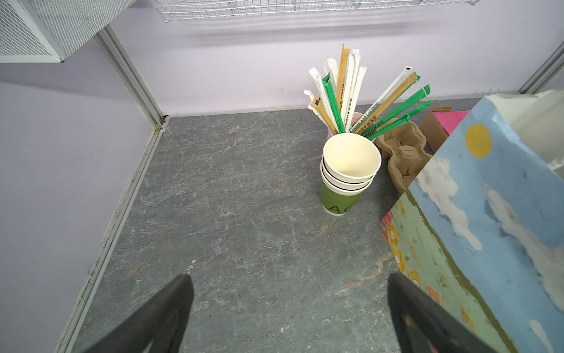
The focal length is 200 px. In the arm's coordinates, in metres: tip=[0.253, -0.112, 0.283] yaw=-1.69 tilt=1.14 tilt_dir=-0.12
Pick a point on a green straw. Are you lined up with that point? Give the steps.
Green straw: pixel (326, 80)
Going straight down, the gripper lands at: (286, 326)
Error right in the image ≈ 0.061 m
Error up in the image ≈ 0.253 m
Image right, in the arm's axes = (cos(yaw), sin(yaw)) = (cos(-1.69), sin(-1.69)) = (-0.119, -0.993)
Image up, in the arm's axes = (-sin(yaw), cos(yaw)) = (0.993, -0.119)
Move = error right · image right + error up · image up = 0.061 · (-0.119, -0.993) + 0.253 · (0.993, -0.119) = (0.244, -0.091) m
Target = tip + move = (0.253, -0.112) + (0.244, -0.091) = (0.497, -0.203) m
Distance to move = √(0.244² + (-0.091)²) = 0.260 m
Lined up (within 0.02 m)? 0.260 ≥ 0.02, so no
